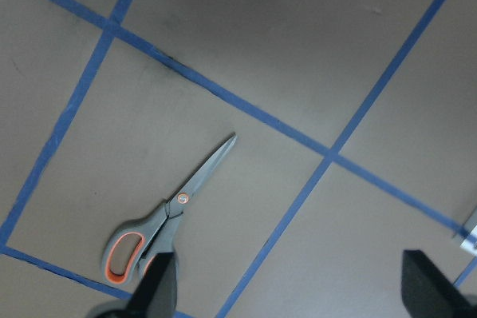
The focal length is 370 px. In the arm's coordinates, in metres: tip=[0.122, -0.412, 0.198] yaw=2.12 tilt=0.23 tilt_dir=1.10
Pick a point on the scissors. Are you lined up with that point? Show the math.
Scissors: pixel (155, 230)
Where the gripper would land: (243, 124)
Error right in the image ~ -0.091 m
Error up in the image ~ -0.100 m
Image right, in the arm's axes = (cos(yaw), sin(yaw)) = (cos(2.12), sin(2.12)) = (-0.522, 0.853)
Image up, in the arm's axes = (-sin(yaw), cos(yaw)) = (-0.853, -0.522)
Move = error right * image right + error up * image up = -0.091 * (-0.522, 0.853) + (-0.100) * (-0.853, -0.522) = (0.133, -0.025) m
New position = tip + move = (0.122, -0.412) + (0.133, -0.025) = (0.255, -0.437) m
Distance to move = sqrt(0.133**2 + (-0.025)**2) = 0.135 m
Lined up (within 0.02 m)? 0.135 >= 0.02, so no
